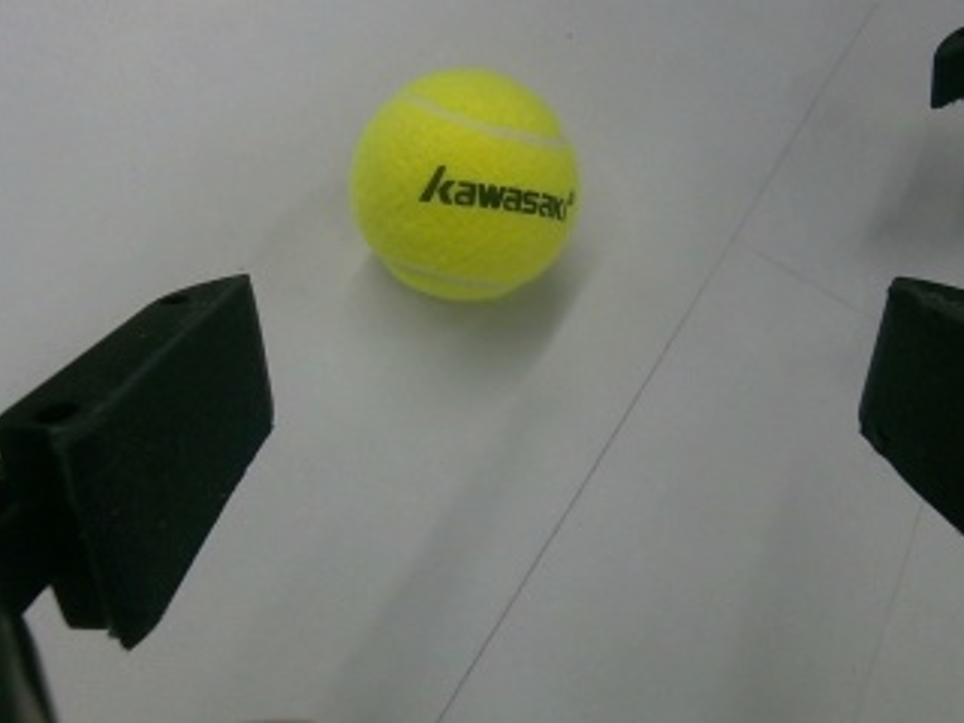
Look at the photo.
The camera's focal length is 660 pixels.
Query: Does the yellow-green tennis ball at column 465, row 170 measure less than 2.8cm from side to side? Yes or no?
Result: no
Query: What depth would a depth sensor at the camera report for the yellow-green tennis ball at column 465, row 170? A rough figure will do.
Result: Roughly 17cm.
